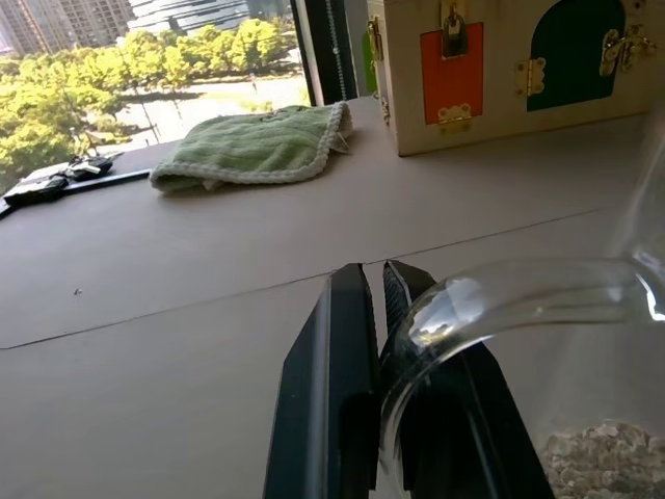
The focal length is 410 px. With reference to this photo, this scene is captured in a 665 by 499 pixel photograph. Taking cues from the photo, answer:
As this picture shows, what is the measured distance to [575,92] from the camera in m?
0.341

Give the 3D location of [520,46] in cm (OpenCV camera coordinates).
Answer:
(14.7, -16.1, 31.9)

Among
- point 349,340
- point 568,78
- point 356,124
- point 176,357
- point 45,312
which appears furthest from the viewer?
point 356,124

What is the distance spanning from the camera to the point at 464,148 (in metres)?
0.363

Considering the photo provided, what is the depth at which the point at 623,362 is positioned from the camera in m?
0.144

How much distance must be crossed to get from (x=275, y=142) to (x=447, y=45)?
0.571ft

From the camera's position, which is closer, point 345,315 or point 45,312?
point 345,315

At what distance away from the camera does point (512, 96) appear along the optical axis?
1.122 ft

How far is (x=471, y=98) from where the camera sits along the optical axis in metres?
0.343

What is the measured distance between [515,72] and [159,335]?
328mm

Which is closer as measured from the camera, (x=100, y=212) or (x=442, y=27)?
(x=442, y=27)

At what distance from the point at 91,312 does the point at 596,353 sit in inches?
10.69

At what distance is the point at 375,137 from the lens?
0.438 metres

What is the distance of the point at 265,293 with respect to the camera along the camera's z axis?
23.7cm

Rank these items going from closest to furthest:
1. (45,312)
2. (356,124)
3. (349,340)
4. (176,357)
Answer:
(349,340) → (176,357) → (45,312) → (356,124)

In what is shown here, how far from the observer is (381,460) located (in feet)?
0.226

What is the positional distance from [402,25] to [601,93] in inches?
7.08

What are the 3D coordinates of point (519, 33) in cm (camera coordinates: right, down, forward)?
(14.4, -16.9, 31.4)

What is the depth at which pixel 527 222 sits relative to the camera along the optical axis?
0.812 ft

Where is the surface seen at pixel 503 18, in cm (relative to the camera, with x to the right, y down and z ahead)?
(12.9, -17.7, 30.8)

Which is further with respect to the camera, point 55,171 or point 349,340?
point 55,171

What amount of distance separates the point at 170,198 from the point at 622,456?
38.1 centimetres

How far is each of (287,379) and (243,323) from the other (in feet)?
0.519
